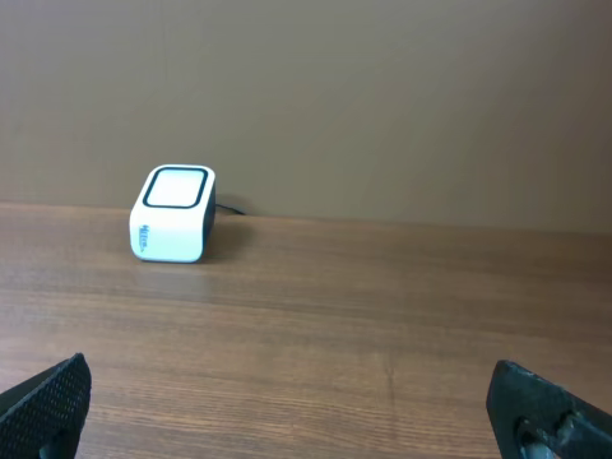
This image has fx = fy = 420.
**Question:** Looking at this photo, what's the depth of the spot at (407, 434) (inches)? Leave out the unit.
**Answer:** 12

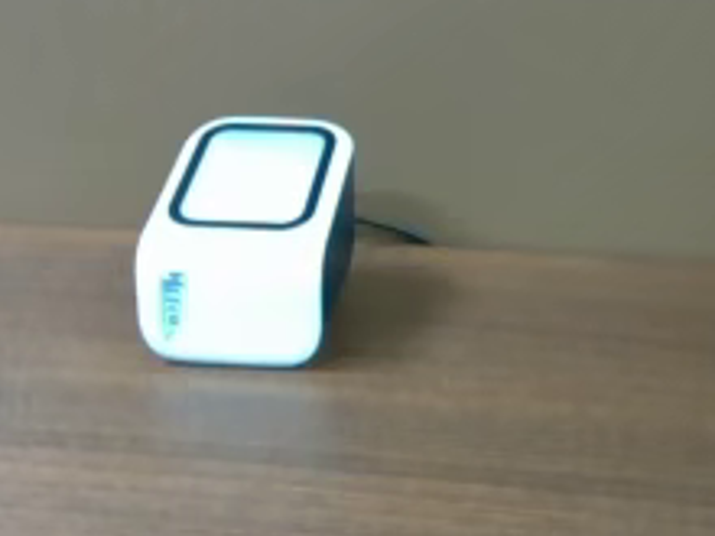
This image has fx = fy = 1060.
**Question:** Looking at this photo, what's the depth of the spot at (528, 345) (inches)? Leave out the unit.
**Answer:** 21

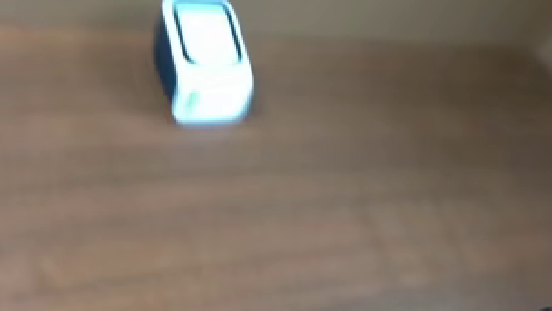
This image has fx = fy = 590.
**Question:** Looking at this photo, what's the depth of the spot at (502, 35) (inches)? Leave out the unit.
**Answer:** 40

